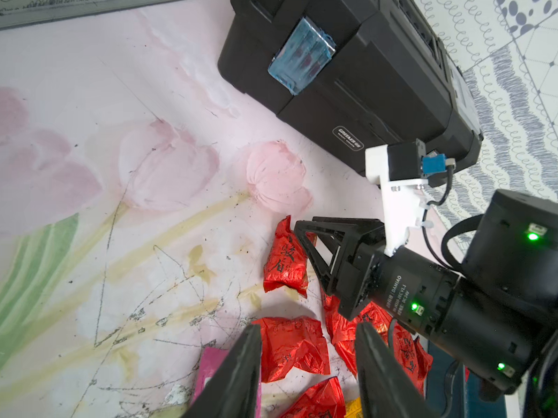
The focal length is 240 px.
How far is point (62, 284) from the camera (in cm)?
17.5
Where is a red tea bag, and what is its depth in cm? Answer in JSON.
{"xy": [286, 263], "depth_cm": 26.4}
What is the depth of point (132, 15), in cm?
26.8
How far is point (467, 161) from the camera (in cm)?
36.8
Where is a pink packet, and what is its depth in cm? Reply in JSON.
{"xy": [213, 356], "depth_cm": 21.4}
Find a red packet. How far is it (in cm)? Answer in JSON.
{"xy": [293, 338], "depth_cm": 23.5}
